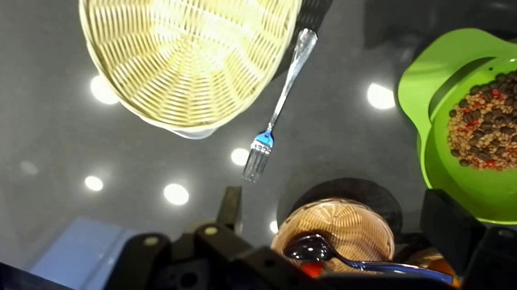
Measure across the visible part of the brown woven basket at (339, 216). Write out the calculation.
Physical size ≈ 13.9 cm
Opposite edges: (282, 224), (392, 232)
Apparent size = √((392 - 282)² + (232 - 224)²) = 110 px
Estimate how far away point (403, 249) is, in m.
0.513
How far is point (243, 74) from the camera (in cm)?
32.2
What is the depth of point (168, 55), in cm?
34.3
